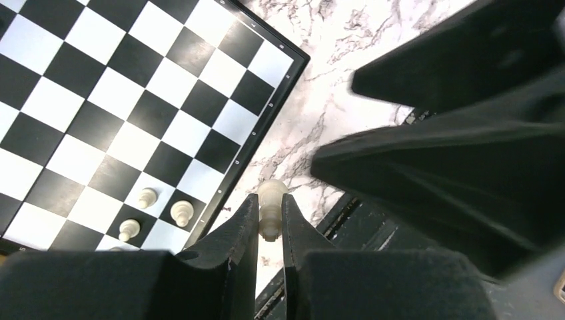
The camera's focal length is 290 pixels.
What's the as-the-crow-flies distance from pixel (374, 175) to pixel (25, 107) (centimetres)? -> Approx. 26.0cm.
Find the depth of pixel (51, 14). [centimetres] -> Approx. 21.4cm.
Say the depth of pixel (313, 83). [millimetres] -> Approx. 301mm.
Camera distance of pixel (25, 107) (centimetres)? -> Approx. 21.8cm.
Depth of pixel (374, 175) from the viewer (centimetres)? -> Approx. 11.0cm.
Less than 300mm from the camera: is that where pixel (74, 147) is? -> Yes.
